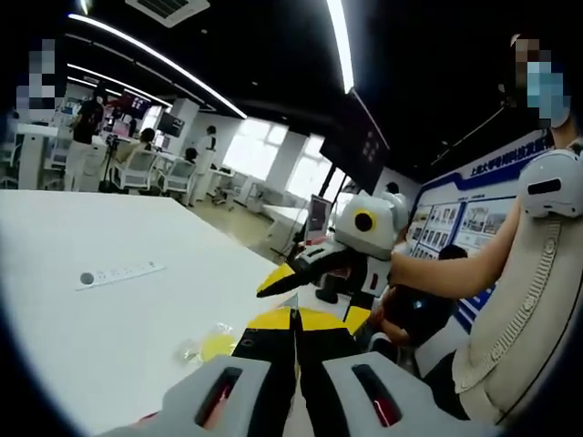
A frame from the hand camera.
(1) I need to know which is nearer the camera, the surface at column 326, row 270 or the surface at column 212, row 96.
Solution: The surface at column 326, row 270, it seems.
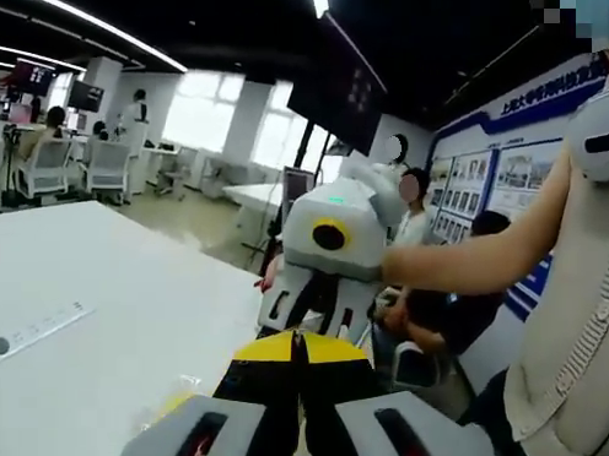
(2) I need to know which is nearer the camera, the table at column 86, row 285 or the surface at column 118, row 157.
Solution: The table at column 86, row 285, it seems.
